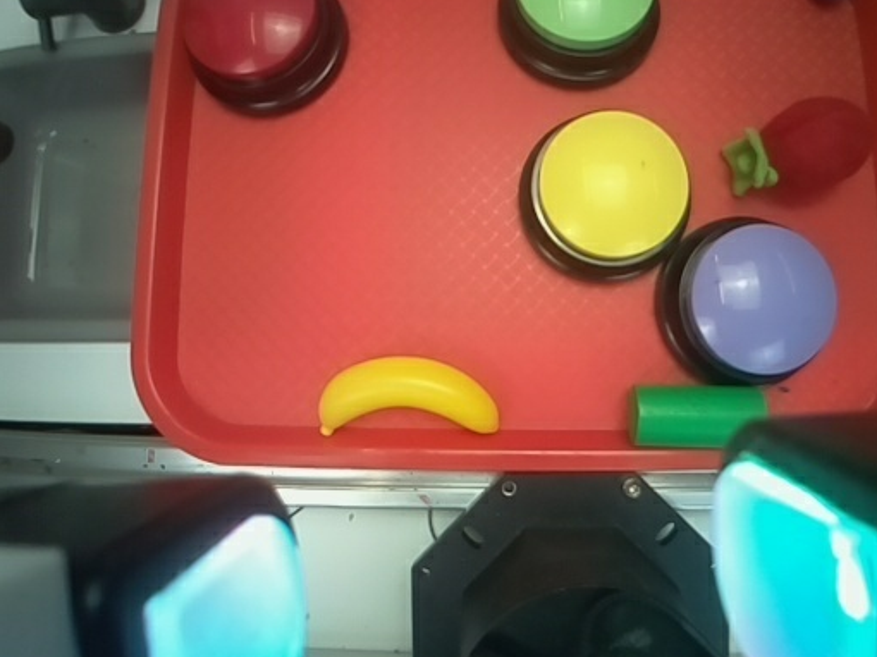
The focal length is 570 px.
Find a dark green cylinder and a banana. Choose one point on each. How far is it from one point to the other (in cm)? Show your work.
Dark green cylinder: pixel (693, 417), depth ≈ 26.0 cm
Banana: pixel (413, 396), depth ≈ 26.5 cm
Difference across the image ≈ 13.0 cm
Depth difference = 26.5 − 26.0 = 0.5 cm
Distance = √(difference across the image² + depth difference²) = √(13.0² + 0.5²) = 13.0 cm
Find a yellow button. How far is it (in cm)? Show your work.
Pixel: (609, 188)
Opposite edges: (537, 185), (688, 185)
Size in pixels = 688 − 537 = 151 px
Actual size ≈ 7.0 cm
Depth = focal length × actual size ÷ size in pixels = 570 × 7.0 ÷ 151 = 26.4 cm
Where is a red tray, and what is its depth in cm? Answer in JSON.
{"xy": [423, 231], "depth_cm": 29.5}
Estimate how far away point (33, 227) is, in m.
0.293
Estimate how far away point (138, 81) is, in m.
0.301
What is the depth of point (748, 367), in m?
0.259
